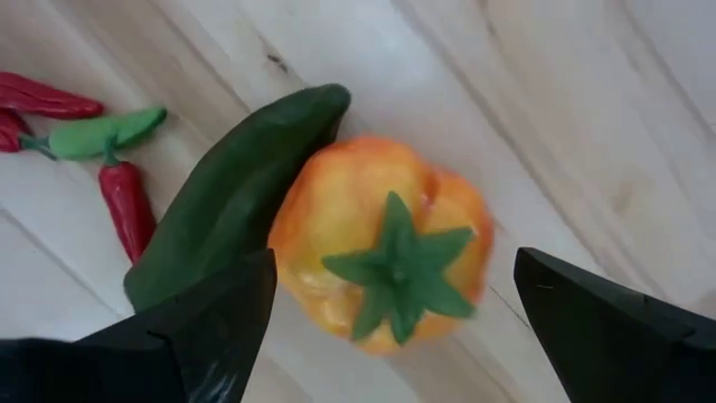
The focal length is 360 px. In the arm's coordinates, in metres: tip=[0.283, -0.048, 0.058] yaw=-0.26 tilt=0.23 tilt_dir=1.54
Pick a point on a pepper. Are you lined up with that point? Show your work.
Pepper: pixel (382, 234)
Spot straight below the gripper: (399, 264)
Error right in the image ≈ -0.006 m
Error up in the image ≈ 0.010 m
Image right, in the arm's axes = (cos(yaw), sin(yaw)) = (cos(-0.26), sin(-0.26)) = (0.966, -0.257)
Image up, in the arm's axes = (-sin(yaw), cos(yaw)) = (0.257, 0.966)
Move = error right * image right + error up * image up = -0.006 * (0.966, -0.257) + 0.010 * (0.257, 0.966) = (-0.003, 0.011) m
New position = tip + move = (0.283, -0.048) + (-0.003, 0.011) = (0.280, -0.037) m
Distance to move = sqrt((-0.003)^2 + 0.011^2) = 0.011 m
Lined up (within 0.02 m)? 0.011 < 0.02, so yes
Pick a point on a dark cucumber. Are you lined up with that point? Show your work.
Dark cucumber: pixel (215, 224)
Spot straight below the gripper: (399, 264)
Error right in the image ≈ -0.073 m
Error up in the image ≈ 0.005 m
Image right, in the arm's axes = (cos(yaw), sin(yaw)) = (cos(-0.26), sin(-0.26)) = (0.966, -0.257)
Image up, in the arm's axes = (-sin(yaw), cos(yaw)) = (0.257, 0.966)
Move = error right * image right + error up * image up = -0.073 * (0.966, -0.257) + 0.005 * (0.257, 0.966) = (-0.069, 0.024) m
New position = tip + move = (0.283, -0.048) + (-0.069, 0.024) = (0.214, -0.024) m
Distance to move = sqrt((-0.069)^2 + 0.024^2) = 0.073 m
Lined up (within 0.02 m)? 0.073 >= 0.02, so no
